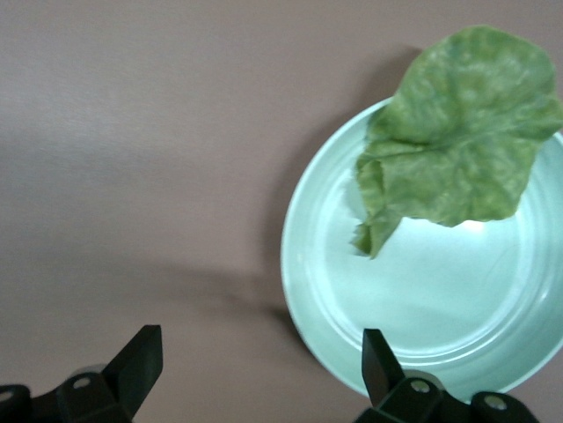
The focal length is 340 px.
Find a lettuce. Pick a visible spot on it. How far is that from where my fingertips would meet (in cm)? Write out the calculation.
Where the fingertips would meet: pixel (262, 344), depth ≈ 16.4 cm
Lettuce: pixel (457, 132), depth ≈ 19.8 cm
Ahead = object depth - fingertip depth = 19.8 - 16.4 = 3.4 cm
Right of the fingertips ≈ 11.2 cm
Down from the fingertips ≈ -11.0 cm
Straight-line distance = sqrt(ahead^2 + right^2 + down^2) = sqrt(3.4^2 + 11.2^2 + (-11.0)^2) = 16.1 cm
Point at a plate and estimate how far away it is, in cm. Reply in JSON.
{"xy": [440, 292], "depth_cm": 22.9}
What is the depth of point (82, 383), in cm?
10.8
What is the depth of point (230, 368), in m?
0.228
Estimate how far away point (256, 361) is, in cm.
22.9
